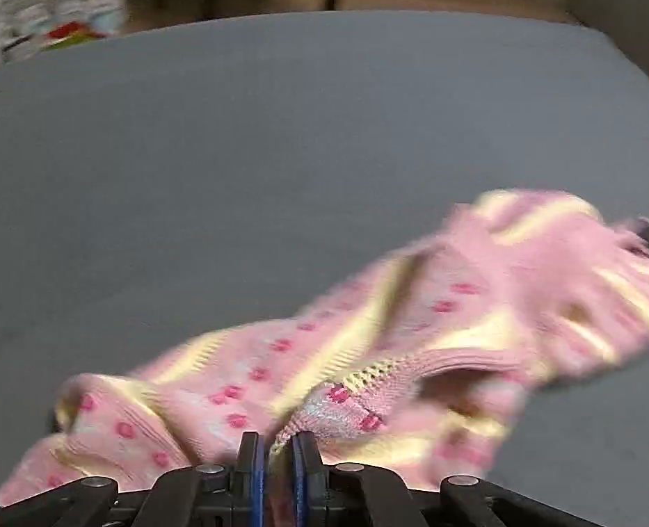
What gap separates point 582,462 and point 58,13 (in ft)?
4.603

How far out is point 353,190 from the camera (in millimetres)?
377

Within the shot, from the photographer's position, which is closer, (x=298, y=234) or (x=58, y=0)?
(x=298, y=234)

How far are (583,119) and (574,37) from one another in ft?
0.950

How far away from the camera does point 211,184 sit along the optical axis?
348mm

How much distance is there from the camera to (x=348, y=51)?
500 millimetres

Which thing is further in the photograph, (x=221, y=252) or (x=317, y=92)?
(x=317, y=92)

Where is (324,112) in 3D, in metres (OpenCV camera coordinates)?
(0.001, -0.127, 0.428)

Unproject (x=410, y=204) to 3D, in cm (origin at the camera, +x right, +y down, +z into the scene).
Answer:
(6.4, -4.5, 38.5)

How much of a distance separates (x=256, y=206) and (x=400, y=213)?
10.4 cm

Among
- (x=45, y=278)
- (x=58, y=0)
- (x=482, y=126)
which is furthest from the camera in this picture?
(x=58, y=0)

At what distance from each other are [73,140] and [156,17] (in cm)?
115.2

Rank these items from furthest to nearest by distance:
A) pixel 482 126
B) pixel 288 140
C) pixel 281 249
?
pixel 482 126, pixel 288 140, pixel 281 249

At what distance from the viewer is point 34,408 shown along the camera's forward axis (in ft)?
0.757

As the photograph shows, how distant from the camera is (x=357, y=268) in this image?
335 mm

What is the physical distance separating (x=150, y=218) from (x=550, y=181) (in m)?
0.356

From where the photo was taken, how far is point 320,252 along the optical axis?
1.103 feet

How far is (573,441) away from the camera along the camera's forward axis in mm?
297

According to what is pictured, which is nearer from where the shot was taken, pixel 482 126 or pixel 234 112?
pixel 234 112

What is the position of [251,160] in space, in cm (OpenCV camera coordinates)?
(-5.2, -7.5, 37.1)

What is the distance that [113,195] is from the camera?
1.060ft

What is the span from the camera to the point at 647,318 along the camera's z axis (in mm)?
309

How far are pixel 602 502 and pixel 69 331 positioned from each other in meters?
0.340
